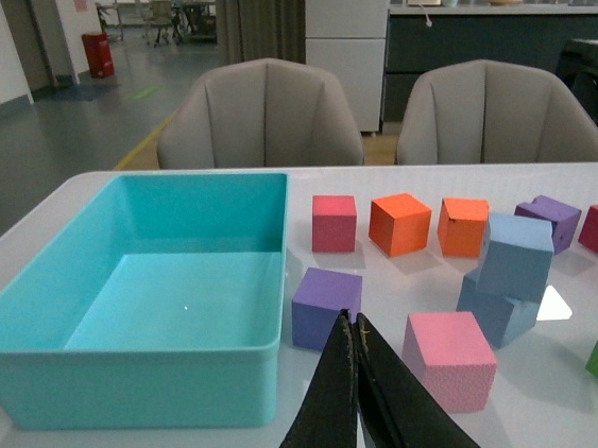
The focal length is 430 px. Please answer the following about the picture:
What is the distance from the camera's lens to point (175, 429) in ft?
1.175

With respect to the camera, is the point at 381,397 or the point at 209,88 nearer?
the point at 381,397

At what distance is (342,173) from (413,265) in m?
0.318

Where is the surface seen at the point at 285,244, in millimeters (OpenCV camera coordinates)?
(-13, 20, 406)

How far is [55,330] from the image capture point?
1.394 ft

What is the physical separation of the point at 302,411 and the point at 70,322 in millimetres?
460

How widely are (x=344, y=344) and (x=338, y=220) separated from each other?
18.77 inches

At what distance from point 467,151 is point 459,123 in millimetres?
73

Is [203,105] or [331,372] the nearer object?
[331,372]

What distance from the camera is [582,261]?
0.561 m

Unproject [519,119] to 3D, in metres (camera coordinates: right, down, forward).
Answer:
(0.527, -0.250, 1.000)

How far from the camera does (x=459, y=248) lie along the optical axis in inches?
22.22

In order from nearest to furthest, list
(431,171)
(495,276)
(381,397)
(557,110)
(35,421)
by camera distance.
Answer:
1. (381,397)
2. (35,421)
3. (495,276)
4. (431,171)
5. (557,110)

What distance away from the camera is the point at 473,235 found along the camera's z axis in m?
0.550

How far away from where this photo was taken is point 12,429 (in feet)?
1.183

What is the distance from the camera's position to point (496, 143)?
1.029 metres

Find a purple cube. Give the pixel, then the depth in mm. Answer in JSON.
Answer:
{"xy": [327, 308], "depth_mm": 394}

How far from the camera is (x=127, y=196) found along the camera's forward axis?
59.1cm
